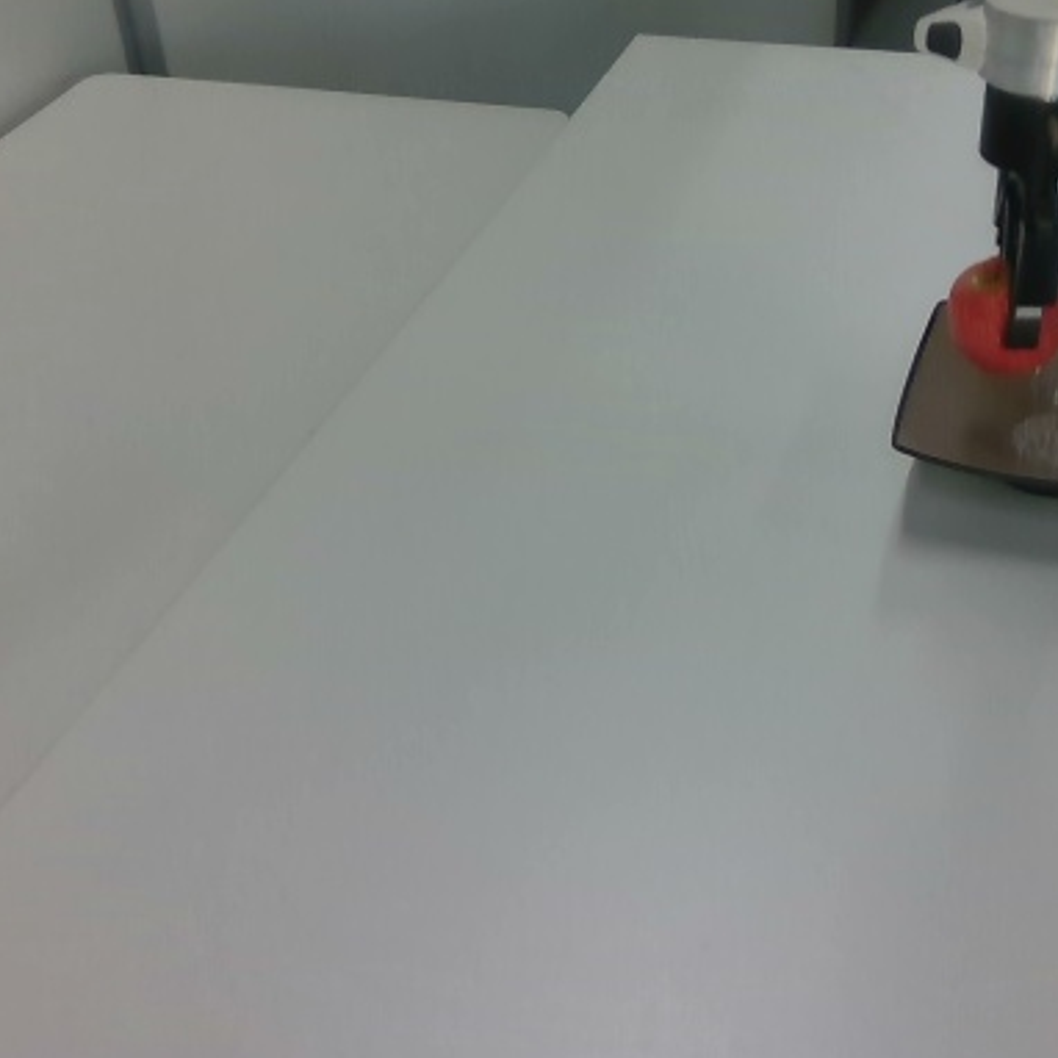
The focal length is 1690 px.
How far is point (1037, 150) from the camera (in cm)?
107.0
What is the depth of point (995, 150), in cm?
108.7
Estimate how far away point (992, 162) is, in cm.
109.3
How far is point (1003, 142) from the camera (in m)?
1.079
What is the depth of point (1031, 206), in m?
1.087
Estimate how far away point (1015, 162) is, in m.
1.080
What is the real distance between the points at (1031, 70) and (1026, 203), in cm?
9.0
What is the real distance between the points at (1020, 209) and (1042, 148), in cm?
4.7
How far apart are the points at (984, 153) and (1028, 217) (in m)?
0.051
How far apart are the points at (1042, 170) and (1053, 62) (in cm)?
7.4
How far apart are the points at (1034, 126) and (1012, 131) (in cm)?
1.5
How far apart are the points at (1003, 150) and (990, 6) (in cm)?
9.1
